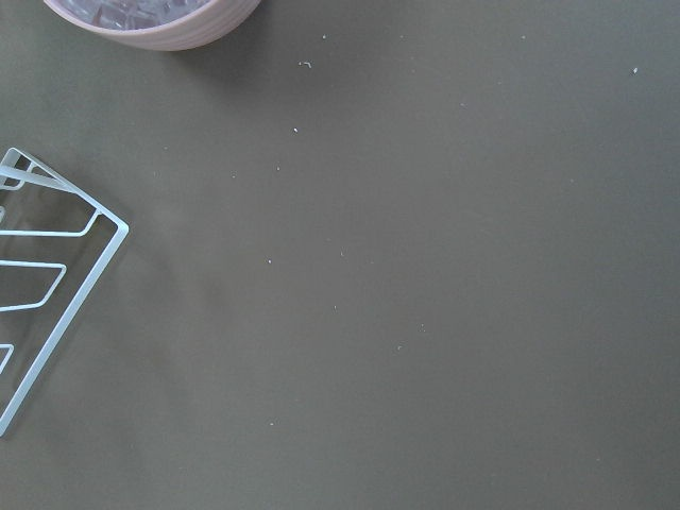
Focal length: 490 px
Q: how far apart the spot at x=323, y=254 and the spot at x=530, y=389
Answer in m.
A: roughly 0.189 metres
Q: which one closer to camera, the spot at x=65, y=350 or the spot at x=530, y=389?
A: the spot at x=530, y=389
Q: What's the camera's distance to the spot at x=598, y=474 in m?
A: roughly 0.364 metres
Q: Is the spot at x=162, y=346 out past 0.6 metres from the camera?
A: no
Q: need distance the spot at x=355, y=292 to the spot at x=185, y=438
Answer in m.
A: roughly 0.187 metres
